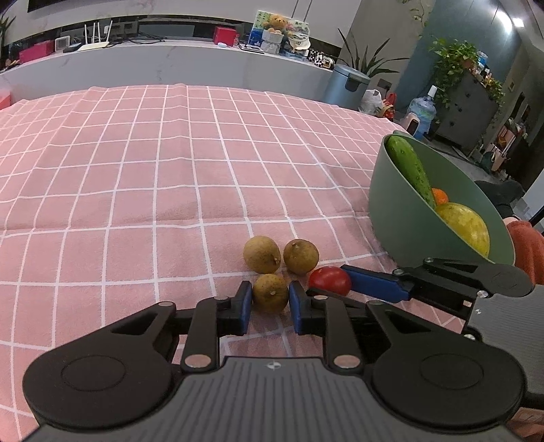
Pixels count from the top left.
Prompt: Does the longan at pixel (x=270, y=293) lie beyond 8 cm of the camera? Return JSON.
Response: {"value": true}

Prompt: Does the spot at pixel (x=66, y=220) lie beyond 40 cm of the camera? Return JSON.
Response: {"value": false}

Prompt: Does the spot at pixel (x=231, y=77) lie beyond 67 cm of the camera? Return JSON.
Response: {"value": true}

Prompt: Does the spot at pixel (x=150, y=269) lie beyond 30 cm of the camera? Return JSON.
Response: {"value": false}

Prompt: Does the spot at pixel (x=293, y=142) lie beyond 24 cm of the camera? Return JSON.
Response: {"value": true}

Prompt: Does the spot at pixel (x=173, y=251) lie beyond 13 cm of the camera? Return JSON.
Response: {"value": true}

